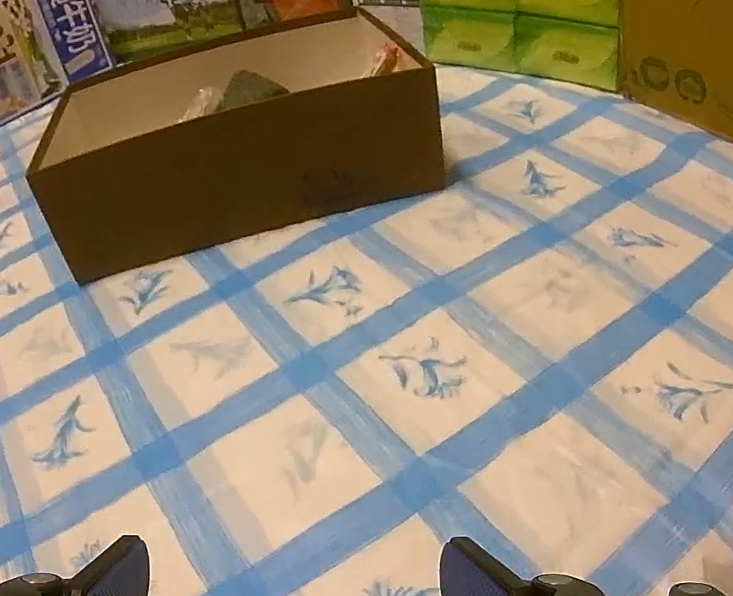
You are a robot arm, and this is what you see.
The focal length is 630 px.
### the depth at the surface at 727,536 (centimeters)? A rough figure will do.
Its depth is about 28 cm.

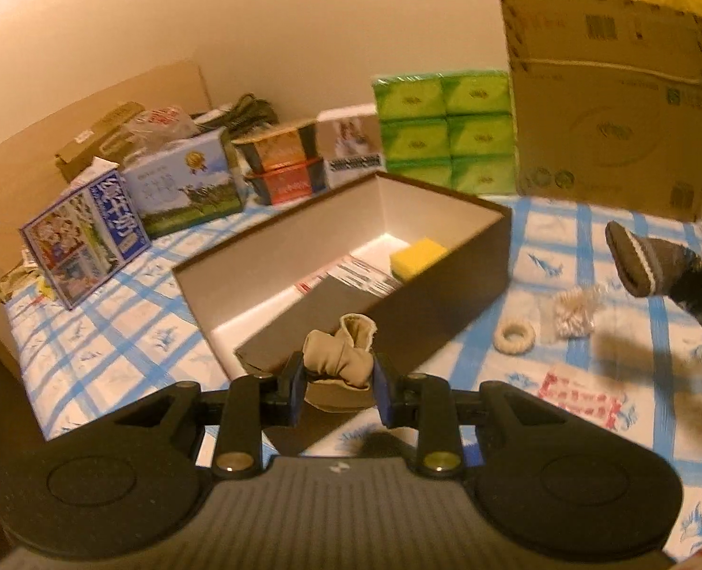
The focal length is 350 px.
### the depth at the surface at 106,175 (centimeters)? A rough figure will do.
Its depth is about 64 cm.

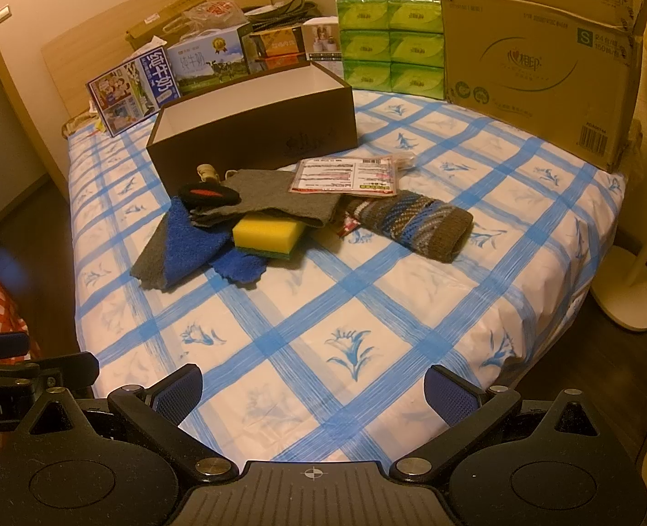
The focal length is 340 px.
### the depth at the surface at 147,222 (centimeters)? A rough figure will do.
Its depth is about 52 cm.

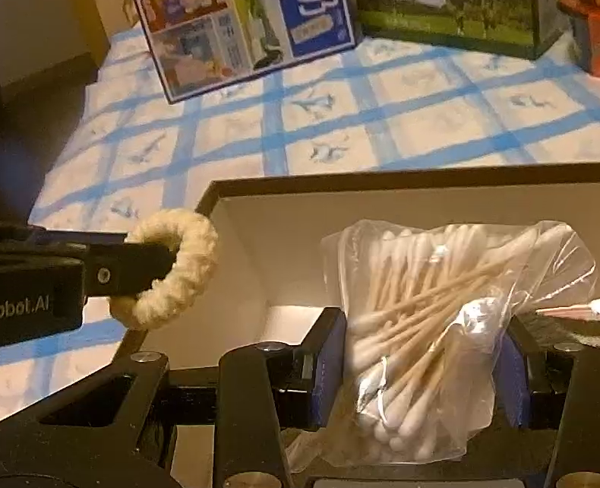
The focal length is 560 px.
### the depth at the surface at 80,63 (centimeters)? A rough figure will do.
Its depth is about 265 cm.

